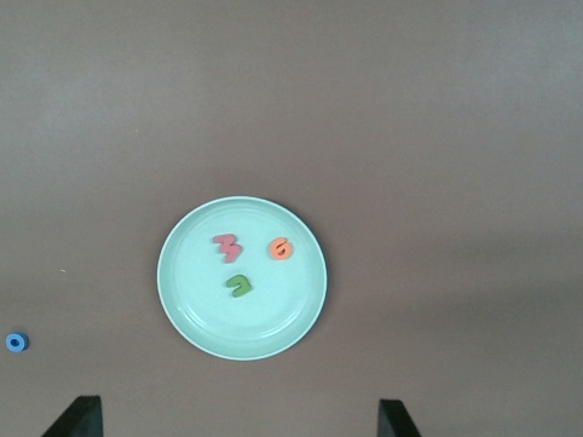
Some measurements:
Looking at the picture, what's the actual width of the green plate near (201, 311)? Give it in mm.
198
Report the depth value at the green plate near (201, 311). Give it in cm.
57.6
